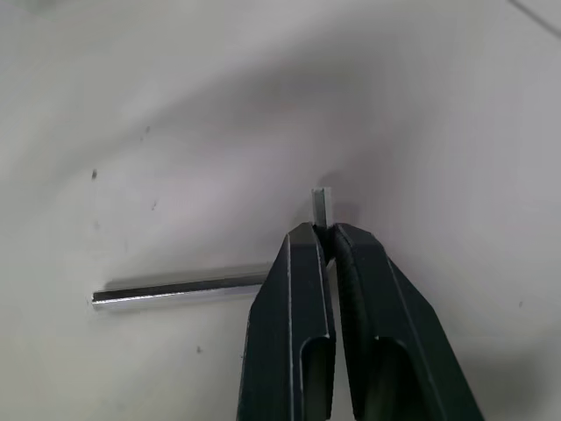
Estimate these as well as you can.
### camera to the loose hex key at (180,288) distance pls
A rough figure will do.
It's roughly 10 cm from the lens.

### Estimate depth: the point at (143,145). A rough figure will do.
Roughly 11 cm.

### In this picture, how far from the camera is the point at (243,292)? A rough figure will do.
10 cm.

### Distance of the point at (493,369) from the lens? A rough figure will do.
Around 9 cm.

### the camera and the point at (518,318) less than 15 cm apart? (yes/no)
yes

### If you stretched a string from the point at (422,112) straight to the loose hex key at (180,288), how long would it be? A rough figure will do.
9 cm

